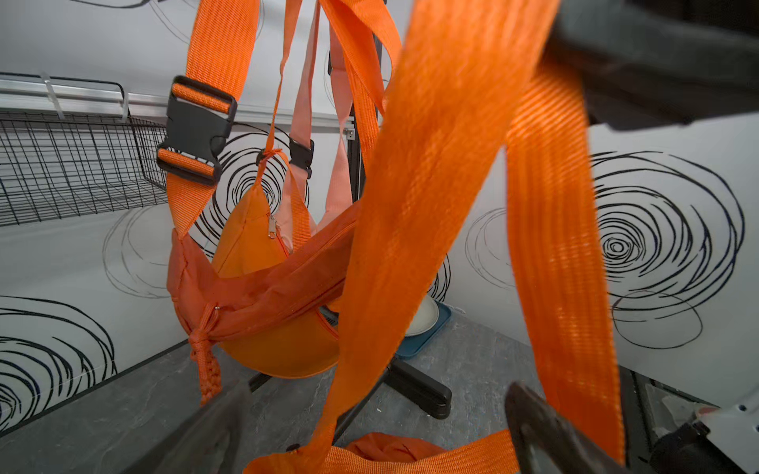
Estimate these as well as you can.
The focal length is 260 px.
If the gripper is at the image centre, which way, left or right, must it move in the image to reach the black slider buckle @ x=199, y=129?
left
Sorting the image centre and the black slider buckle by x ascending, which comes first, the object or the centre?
the object
